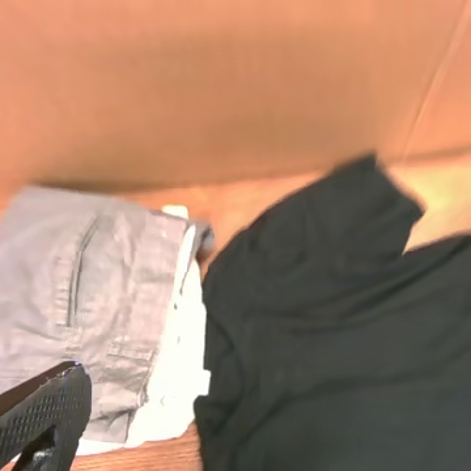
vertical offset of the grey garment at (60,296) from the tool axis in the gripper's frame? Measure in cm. 17.5 centimeters down
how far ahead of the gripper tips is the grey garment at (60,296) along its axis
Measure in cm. About 29.3 centimeters
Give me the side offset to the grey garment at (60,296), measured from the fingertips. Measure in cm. 24.0 centimeters left
